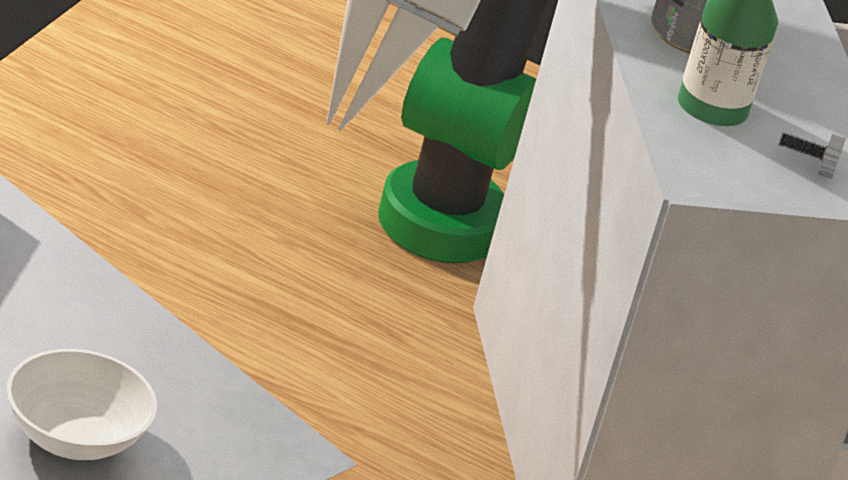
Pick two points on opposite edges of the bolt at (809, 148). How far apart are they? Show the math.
Actual size ≈ 4.2 cm
Edge pixels: (780, 139), (838, 158)
Size in pixels = √((838 − 780)² + (158 − 139)²) = 61 px
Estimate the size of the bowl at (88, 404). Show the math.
Actual size ≈ 10.4 cm
Edge pixels: (10, 404), (156, 404)
Size in pixels = 156 − 10 = 146 px
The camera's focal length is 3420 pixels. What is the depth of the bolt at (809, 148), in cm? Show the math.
Distance from the camera = focal length × actual size / size in pixels = 3420 × 4.2 / 61 = 235.5 cm
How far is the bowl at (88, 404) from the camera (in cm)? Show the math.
Distance from the camera = focal length × actual size / size in pixels = 3420 × 10.4 / 146 = 243.6 cm
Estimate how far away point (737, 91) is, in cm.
232.6
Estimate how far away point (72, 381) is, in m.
2.495
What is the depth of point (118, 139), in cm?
278.9
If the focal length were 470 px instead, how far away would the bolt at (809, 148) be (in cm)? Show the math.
Distance from the camera = focal length × actual size / size in pixels = 470 × 4.2 / 61 = 32.4 cm
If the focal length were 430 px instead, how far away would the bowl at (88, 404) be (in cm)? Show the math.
Distance from the camera = focal length × actual size / size in pixels = 430 × 10.4 / 146 = 30.6 cm
